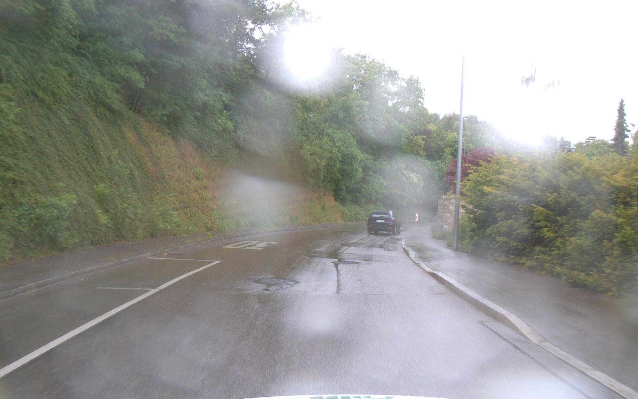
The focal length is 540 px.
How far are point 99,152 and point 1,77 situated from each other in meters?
3.79

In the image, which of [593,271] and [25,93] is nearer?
[593,271]

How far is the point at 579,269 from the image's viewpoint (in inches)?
370

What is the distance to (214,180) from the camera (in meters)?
28.7

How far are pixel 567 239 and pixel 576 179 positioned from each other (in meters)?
1.08

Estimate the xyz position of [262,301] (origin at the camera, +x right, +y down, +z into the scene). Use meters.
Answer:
(-0.94, 1.51, 8.11)

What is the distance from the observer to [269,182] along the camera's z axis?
3755 centimetres

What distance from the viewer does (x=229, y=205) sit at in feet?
92.5

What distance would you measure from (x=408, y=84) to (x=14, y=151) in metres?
63.6

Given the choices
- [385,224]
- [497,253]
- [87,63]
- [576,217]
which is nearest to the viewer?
[576,217]

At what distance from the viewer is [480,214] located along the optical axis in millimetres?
13995

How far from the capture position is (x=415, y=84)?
69.8 meters

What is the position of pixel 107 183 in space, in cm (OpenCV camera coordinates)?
(-650, -36, 1606)

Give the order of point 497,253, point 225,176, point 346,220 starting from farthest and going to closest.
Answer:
point 346,220 → point 225,176 → point 497,253

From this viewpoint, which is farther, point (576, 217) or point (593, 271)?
point (576, 217)

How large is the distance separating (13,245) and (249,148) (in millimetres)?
25518

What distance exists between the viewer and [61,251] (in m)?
12.7

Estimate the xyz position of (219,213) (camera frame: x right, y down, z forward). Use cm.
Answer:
(-521, 80, 2655)

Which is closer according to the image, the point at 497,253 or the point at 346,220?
the point at 497,253

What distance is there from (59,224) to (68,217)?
83cm

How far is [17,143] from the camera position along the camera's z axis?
1260cm

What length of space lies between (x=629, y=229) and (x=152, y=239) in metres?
14.2

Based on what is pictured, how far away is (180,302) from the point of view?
309 inches
